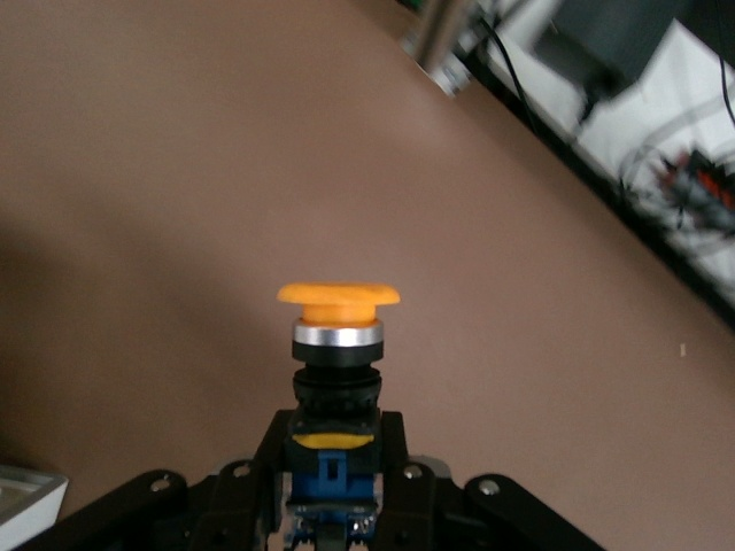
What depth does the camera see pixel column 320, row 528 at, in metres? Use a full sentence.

Pixel column 320, row 528 sits 0.12 m from the camera.

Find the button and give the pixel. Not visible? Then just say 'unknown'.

column 337, row 344

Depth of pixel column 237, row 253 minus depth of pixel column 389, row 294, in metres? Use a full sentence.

From the camera, pixel column 237, row 253 is more distant than pixel column 389, row 294 by 0.32 m.

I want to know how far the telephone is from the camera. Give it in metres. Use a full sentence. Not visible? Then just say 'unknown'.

unknown

